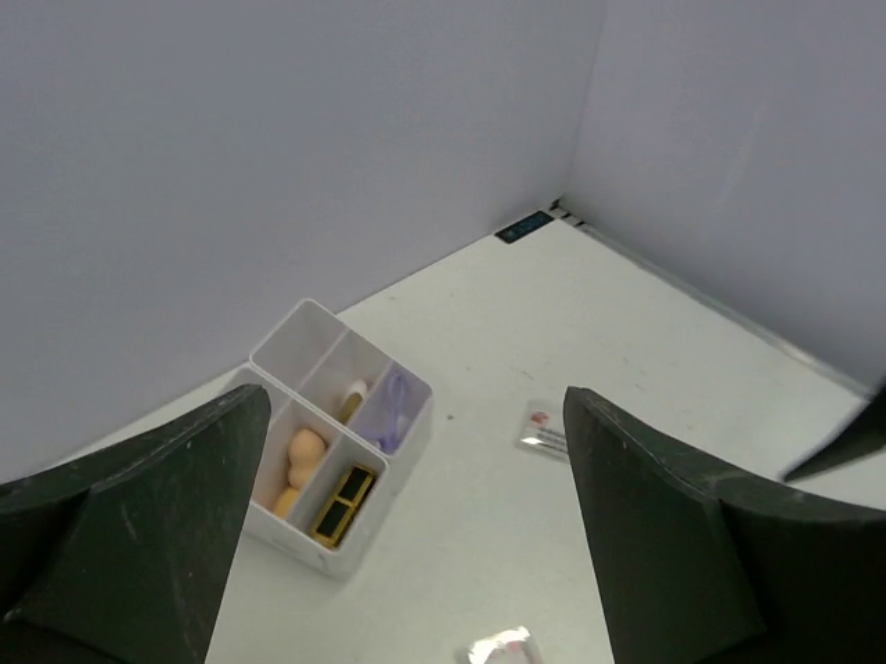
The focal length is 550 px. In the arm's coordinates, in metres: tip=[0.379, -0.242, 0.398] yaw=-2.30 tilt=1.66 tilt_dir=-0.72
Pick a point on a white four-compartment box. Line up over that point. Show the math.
White four-compartment box: pixel (321, 339)
Spot straight below the gripper: below the image
Gap right in the image ~ -0.106 m
Gap up in the image ~ 0.297 m
Image right, in the arm's axes = (cos(yaw), sin(yaw)) = (cos(-2.30), sin(-2.30)) = (-0.666, -0.746)
Image up, in the arm's axes = (-sin(yaw), cos(yaw)) = (0.746, -0.666)
Move = gap right * image right + gap up * image up = -0.106 * (-0.666, -0.746) + 0.297 * (0.746, -0.666) = (0.292, -0.119) m
Target = tip + move = (0.379, -0.242) + (0.292, -0.119) = (0.671, -0.361) m
Distance to move = sqrt(0.292**2 + (-0.119)**2) = 0.315 m
Lined up to begin with (within 0.02 m)? 0.315 >= 0.02, so no
